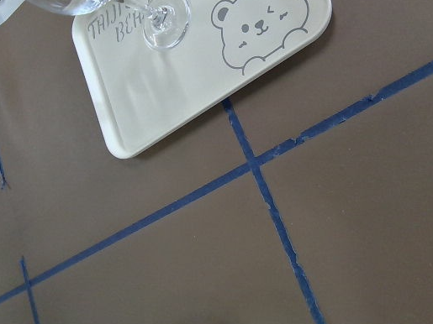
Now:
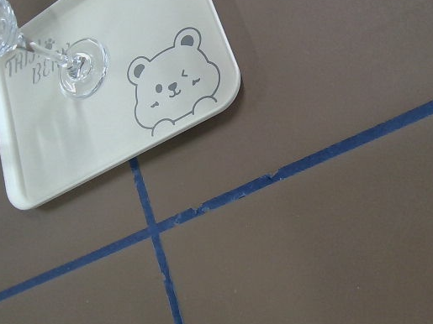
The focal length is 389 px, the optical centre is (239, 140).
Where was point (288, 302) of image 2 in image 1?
[400, 216]
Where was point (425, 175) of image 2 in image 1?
out of view
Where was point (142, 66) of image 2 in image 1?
[225, 9]
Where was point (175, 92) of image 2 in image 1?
[262, 30]
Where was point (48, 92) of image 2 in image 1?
[133, 48]
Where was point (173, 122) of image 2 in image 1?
[263, 58]
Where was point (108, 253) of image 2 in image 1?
[209, 190]
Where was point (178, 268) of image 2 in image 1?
[282, 196]
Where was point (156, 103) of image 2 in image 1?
[244, 43]
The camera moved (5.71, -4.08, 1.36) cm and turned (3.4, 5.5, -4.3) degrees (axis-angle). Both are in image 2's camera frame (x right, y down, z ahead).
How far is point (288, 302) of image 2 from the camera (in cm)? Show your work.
Match in image 1: (400, 216)
Lens distortion: small
Corrected for the turn = (400, 216) rotated by (-3.4, -5.5, 4.3) degrees = (353, 248)
Disparity in x = 353 - 288 = 65 px
Pixels from centre = 353 - 239 = 114 px
Depth = (focal length · move right - pixels from centre · move ahead) / disparity = (389 · 5.71 - 114 · 1.36) / 65 = (2221.19 - 155.04) / 65 = 2066.15 / 65 = 31.8 cm
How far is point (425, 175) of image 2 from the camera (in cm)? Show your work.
Match in image 1: out of view, so can't triangulate
Depth ≈ 29.4 cm
